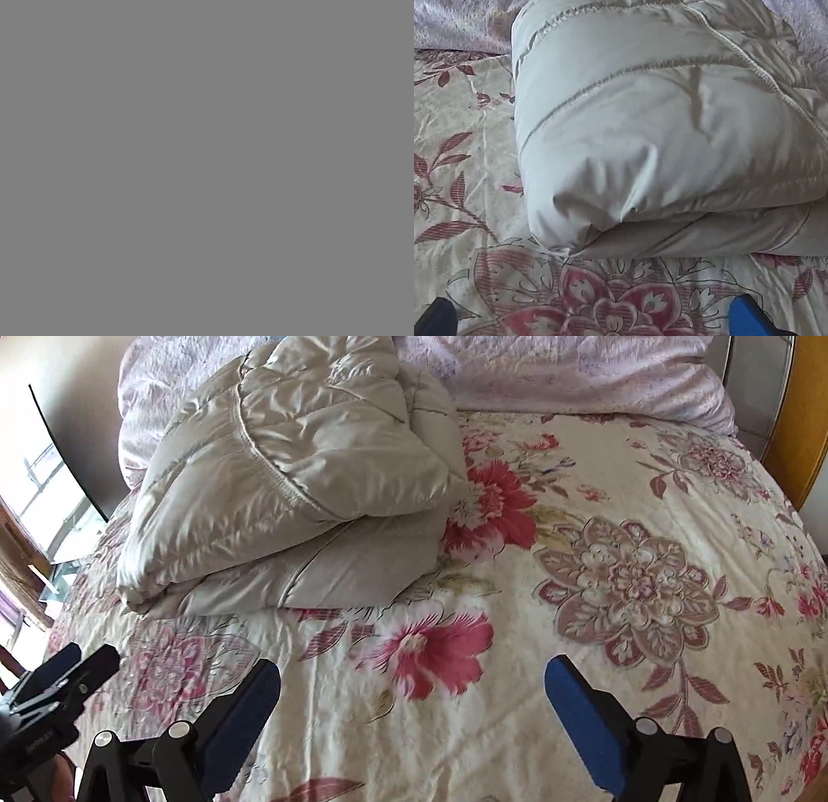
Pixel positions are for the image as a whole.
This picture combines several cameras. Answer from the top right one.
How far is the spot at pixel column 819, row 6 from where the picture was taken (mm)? roughly 404 mm
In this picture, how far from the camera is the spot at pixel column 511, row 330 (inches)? roughly 6.1 in
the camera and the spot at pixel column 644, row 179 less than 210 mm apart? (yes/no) yes
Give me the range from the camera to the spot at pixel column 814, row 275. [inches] roughly 8.6 in
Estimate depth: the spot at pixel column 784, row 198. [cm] roughly 18.4 cm
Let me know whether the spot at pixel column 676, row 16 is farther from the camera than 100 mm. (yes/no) yes
